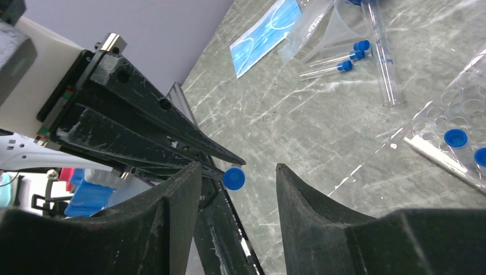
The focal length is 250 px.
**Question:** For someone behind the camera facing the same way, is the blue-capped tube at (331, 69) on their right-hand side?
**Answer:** yes

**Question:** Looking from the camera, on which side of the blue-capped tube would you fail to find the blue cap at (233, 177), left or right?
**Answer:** right

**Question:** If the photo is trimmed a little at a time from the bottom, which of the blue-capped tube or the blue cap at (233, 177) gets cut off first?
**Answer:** the blue cap

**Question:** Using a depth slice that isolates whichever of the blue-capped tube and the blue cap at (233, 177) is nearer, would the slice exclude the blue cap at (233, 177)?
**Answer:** no

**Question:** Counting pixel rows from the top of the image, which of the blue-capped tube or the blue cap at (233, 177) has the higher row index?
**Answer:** the blue cap

